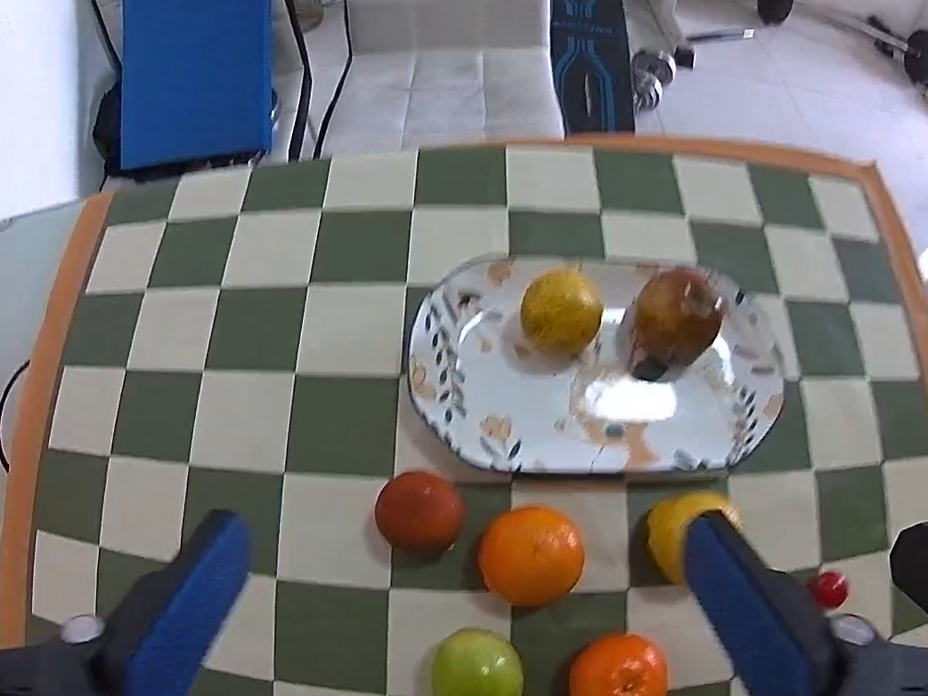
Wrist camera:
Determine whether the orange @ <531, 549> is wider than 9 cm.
No
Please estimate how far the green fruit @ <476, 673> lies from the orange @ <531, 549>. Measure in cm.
Approximately 7.9 cm
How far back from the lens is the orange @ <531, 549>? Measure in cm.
Approximately 29.4 cm
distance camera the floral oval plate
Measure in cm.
Approximately 36.8 cm
